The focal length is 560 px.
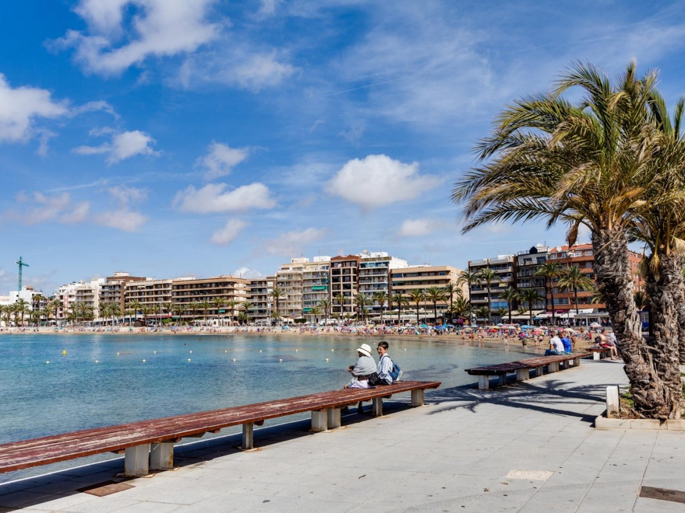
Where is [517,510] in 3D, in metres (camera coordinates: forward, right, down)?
(5.63, 1.76, 2.56)

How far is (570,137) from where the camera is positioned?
11.2 m

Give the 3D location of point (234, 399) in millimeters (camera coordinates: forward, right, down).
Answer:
(24006, -4696, 6182)

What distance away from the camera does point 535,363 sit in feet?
56.9

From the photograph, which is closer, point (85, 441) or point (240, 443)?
point (85, 441)

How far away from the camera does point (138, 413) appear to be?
21036 millimetres

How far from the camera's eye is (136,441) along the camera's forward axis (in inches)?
277

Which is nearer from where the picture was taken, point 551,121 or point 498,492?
point 498,492

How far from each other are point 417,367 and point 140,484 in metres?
30.2

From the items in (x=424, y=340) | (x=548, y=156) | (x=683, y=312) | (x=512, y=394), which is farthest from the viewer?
(x=424, y=340)

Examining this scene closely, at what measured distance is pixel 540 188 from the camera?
11.8 m

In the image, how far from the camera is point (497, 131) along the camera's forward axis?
11.7m

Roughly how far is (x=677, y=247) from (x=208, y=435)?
42.8 feet

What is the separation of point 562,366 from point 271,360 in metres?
31.3

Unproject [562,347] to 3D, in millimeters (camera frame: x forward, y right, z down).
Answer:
(22894, 8985, 3737)

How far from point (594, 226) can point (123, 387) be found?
27.4 metres

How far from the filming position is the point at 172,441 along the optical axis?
7.76 meters

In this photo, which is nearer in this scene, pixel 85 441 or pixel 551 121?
pixel 85 441

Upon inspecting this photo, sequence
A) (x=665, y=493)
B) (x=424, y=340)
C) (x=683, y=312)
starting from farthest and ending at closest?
(x=424, y=340)
(x=683, y=312)
(x=665, y=493)

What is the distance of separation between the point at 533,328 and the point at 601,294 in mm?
69458

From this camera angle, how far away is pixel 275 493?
6508mm

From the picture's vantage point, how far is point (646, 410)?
10158mm

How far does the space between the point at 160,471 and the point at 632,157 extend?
32.4 ft
